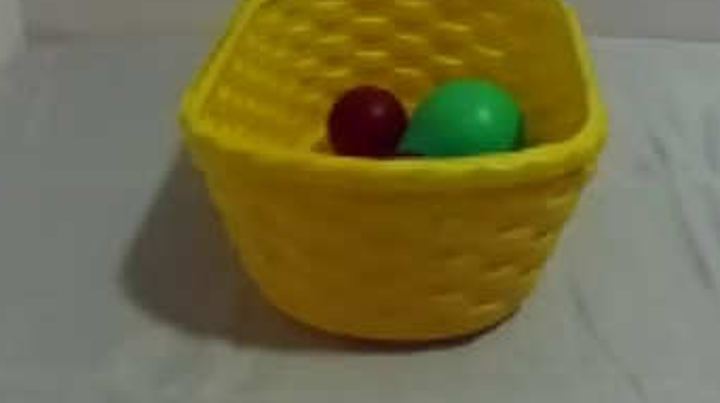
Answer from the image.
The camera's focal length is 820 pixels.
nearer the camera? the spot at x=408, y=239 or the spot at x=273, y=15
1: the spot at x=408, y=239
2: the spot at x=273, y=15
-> 1: the spot at x=408, y=239
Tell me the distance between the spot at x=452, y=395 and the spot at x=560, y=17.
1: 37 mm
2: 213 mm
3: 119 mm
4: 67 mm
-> 2: 213 mm
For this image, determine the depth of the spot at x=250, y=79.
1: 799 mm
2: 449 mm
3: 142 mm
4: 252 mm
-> 2: 449 mm
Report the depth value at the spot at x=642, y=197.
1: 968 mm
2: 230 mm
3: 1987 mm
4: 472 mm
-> 4: 472 mm
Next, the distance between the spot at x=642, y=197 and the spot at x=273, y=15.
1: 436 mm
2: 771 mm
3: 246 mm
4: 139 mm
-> 3: 246 mm
